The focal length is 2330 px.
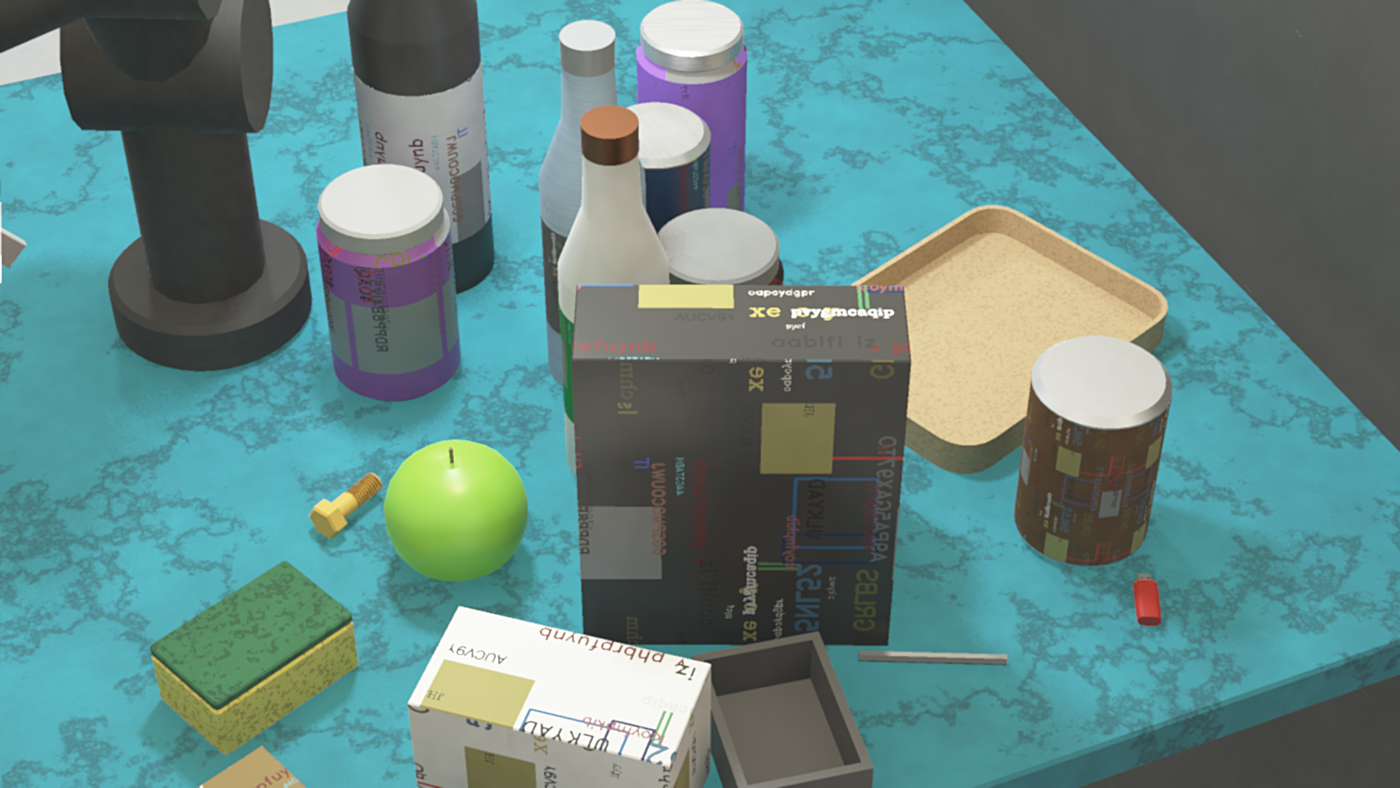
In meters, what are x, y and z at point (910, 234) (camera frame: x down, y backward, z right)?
(-0.103, -1.504, 0.136)

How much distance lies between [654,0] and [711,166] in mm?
302

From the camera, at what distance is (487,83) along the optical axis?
1.635 meters

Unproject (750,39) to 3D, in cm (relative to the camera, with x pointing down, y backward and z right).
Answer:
(-25.5, -167.9, 3.6)

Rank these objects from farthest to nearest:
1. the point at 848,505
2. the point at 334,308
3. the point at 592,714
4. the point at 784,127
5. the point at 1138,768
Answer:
the point at 1138,768
the point at 784,127
the point at 334,308
the point at 848,505
the point at 592,714

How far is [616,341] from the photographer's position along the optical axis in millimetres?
1113

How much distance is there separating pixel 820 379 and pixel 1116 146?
626 millimetres

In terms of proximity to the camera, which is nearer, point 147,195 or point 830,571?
point 830,571

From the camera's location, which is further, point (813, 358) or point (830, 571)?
point (830, 571)

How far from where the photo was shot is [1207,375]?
140.0 cm

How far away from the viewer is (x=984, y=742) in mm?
1184

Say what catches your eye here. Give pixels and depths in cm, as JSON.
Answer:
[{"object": "tray", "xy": [999, 326], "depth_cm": 142.9}, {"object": "jar", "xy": [388, 282], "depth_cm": 131.4}]

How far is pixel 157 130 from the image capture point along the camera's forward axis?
4.303 feet

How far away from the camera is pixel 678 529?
1.176 metres

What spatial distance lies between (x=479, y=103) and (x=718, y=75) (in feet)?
0.482

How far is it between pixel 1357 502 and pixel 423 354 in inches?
21.26

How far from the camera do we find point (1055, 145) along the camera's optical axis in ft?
5.184

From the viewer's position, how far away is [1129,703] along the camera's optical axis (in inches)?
47.38
